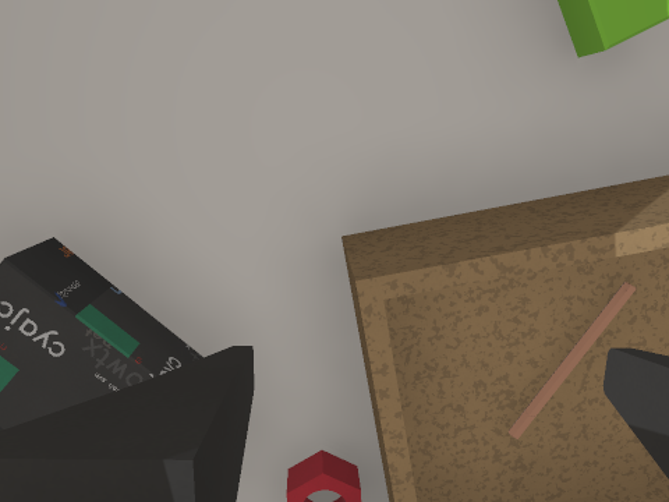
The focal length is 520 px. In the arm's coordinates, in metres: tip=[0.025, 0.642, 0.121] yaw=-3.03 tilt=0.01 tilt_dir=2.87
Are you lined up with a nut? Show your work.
Nut: at (324, 477)
Going straight down, the gripper lands at: (369, 251)
Offset right in the picture ≈ -0.018 m
Offset up in the picture ≈ -0.096 m
Picture right, in the arm's axes = (cos(yaw), sin(yaw)) = (cos(-3.03), sin(-3.03)) = (-0.994, -0.111)
Picture up, in the arm's axes = (-sin(yaw), cos(yaw)) = (0.111, -0.994)
Move = offset right × picture right + offset up × picture up = -0.018 × (-0.994, -0.111) + (-0.096) × (0.111, -0.994) = (0.007, 0.097) m
Goal = tip + move = (0.025, 0.642) + (0.007, 0.097) = (0.032, 0.739) m
Distance to move = √(0.007² + 0.097²) = 0.097 m
Lined up (within 0.02 m)? 0.097 ≥ 0.02, so no
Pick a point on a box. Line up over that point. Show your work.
Box: at (42, 343)
Going straight down, the gripper lands at: (369, 251)
Offset right in the picture ≈ -0.120 m
Offset up in the picture ≈ -0.027 m
Picture right, in the arm's axes = (cos(yaw), sin(yaw)) = (cos(-3.03), sin(-3.03)) = (-0.994, -0.111)
Picture up, in the arm's axes = (-sin(yaw), cos(yaw)) = (0.111, -0.994)
Move = offset right × picture right + offset up × picture up = -0.120 × (-0.994, -0.111) + (-0.027) × (0.111, -0.994) = (0.116, 0.040) m
Goal = tip + move = (0.025, 0.642) + (0.116, 0.040) = (0.141, 0.682) m
Distance to move = √(0.116² + 0.040²) = 0.123 m
Lined up already (within 0.02 m)? 0.123 ≥ 0.02, so no
